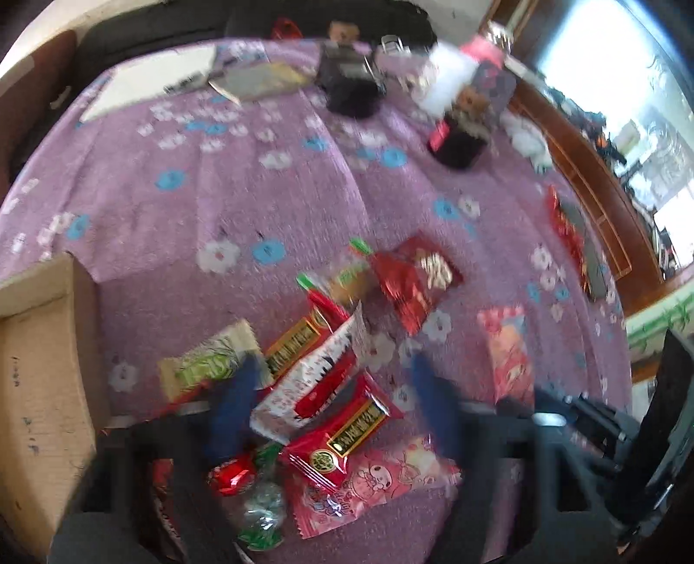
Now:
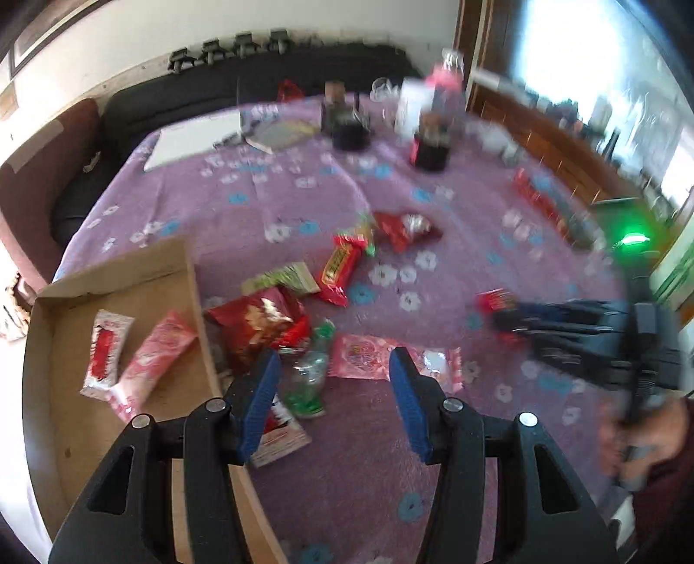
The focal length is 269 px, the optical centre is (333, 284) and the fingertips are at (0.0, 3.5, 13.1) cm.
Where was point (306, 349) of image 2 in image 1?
[252, 487]
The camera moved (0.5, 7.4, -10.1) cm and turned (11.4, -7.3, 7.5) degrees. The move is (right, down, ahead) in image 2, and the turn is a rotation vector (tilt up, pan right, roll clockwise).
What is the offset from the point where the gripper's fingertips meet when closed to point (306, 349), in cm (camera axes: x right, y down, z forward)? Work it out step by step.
In image 1: (252, 487)
Lens distortion: too large to triangulate
Depth by eye ≈ 18.1 cm
Right of the camera ≈ -1.9 cm
Down from the camera ≈ 4.5 cm
Offset = (right, down, depth) - fingertips = (-1.9, 4.5, 18.1) - (0.0, 3.5, 13.1) = (-1.9, 1.0, 5.0) cm
Is that point where the fingertips would close? no
